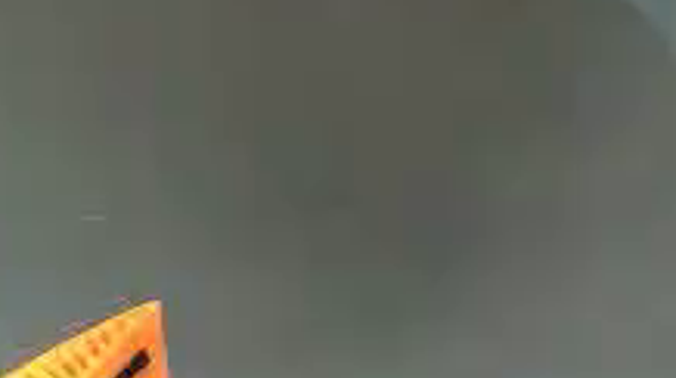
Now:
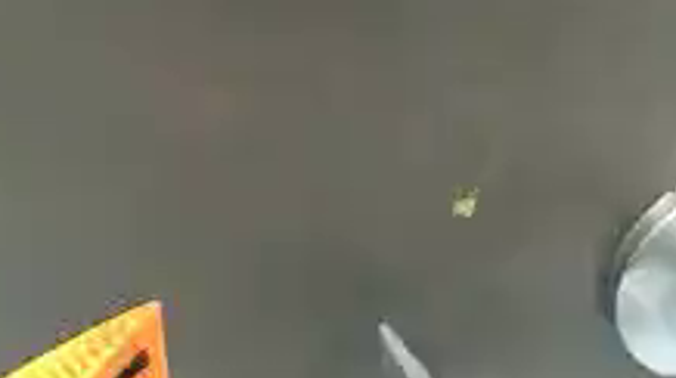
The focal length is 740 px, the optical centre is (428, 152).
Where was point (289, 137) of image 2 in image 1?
out of view
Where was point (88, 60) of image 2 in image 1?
out of view
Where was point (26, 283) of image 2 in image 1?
out of view
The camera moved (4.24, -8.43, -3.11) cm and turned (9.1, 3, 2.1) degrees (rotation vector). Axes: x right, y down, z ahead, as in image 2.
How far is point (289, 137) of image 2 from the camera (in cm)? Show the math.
Same point in image 1: out of view, so can't triangulate
Depth ≈ 20.7 cm
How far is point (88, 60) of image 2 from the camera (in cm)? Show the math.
Same point in image 1: out of view, so can't triangulate
Depth ≈ 19.0 cm
